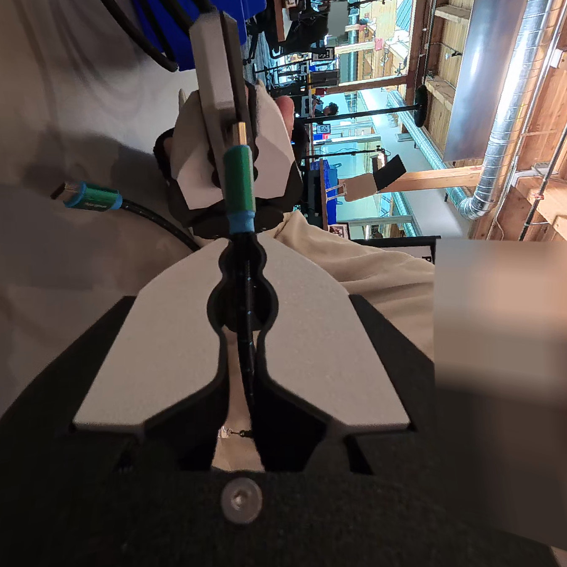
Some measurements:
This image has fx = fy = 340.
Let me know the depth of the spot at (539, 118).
382.1 cm.

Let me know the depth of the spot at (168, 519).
4.7 cm.

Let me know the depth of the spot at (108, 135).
24.8 cm.

